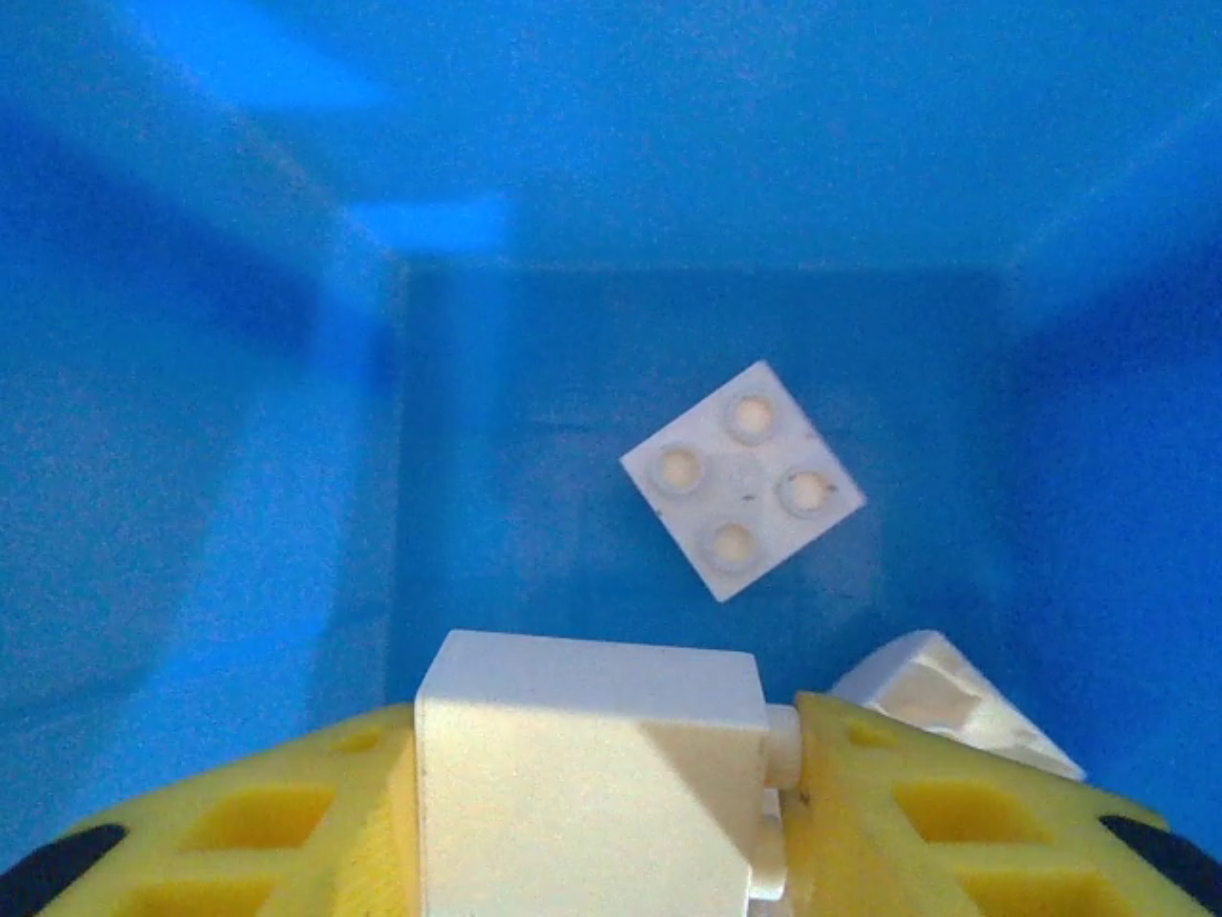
Prompt: A gripper starting at the camera moves straight at a fixed speed. Which of the cream brick seen at (573, 734) or the square four-stud brick seen at (741, 478) takes less time to reach?
Response: The cream brick.

Prompt: Turn the image a quarter turn counterclockwise. Which of the cream brick seen at (573, 734) or the square four-stud brick seen at (741, 478) would then be further left?
Response: The square four-stud brick.

Prompt: With a depth crop keeping only points closer than some threshold, which of the cream brick seen at (573, 734) or the square four-stud brick seen at (741, 478) could be kept while the other is removed?
Response: The cream brick.

Prompt: If a banner gradually covered the image from the top down, which of the square four-stud brick seen at (741, 478) or the cream brick seen at (573, 734) would be hidden first?
Response: The square four-stud brick.

